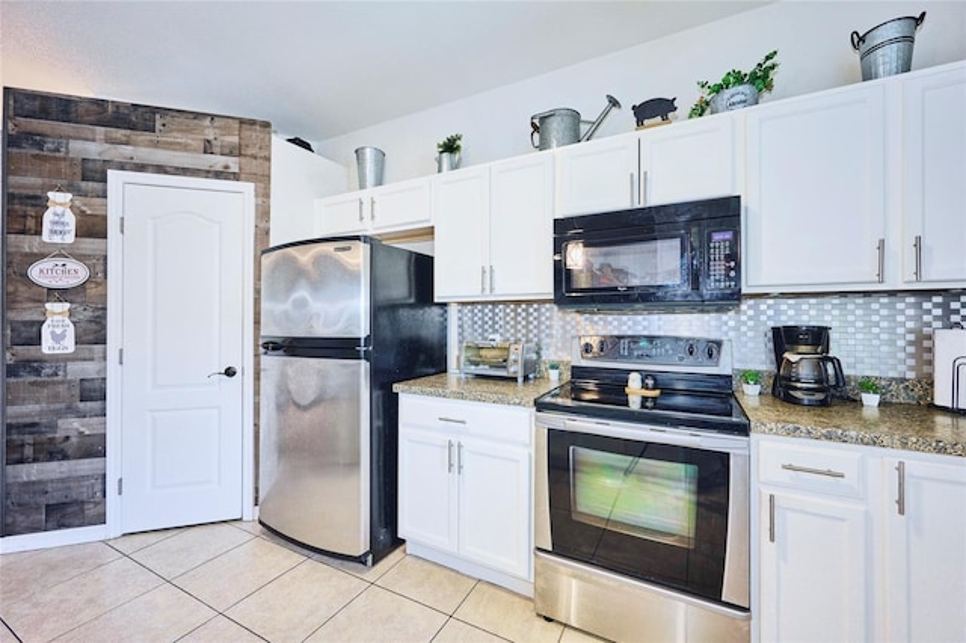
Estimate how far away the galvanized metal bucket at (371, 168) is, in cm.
286.7
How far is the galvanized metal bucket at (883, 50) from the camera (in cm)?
152.1
